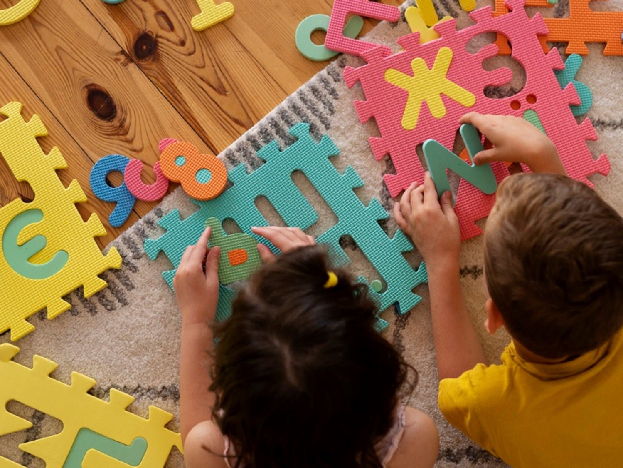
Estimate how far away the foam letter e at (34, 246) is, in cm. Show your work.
Opposite edges: (14, 216), (50, 277)
Actual size ≈ 10.5 cm
Size in the image = √((50 − 14)² + (277 − 216)²) = 71 px
Focal length ≈ 680 px
Depth = focal length × actual size ÷ size in the image = 680 × 10.5 ÷ 71 = 100.6 cm
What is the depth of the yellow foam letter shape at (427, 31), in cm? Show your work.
Opposite edges: (407, 7), (450, 20)
Actual size ≈ 7.2 cm
Size in the image = √((450 − 407)² + (20 − 7)²) = 45 px
Depth = focal length × actual size ÷ size in the image = 680 × 7.2 ÷ 45 = 108.8 cm
